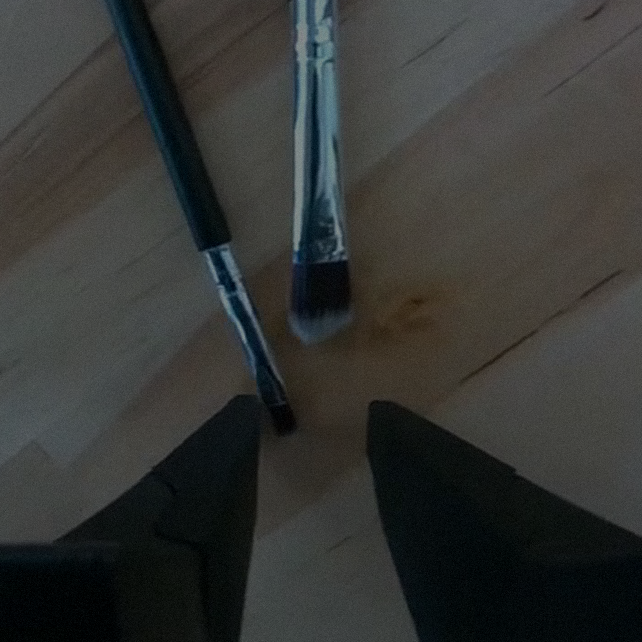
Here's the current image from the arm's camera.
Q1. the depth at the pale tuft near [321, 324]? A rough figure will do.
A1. The depth is 98 mm.

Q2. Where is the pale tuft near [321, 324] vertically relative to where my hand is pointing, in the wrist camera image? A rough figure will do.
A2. Roughly 21 mm up.

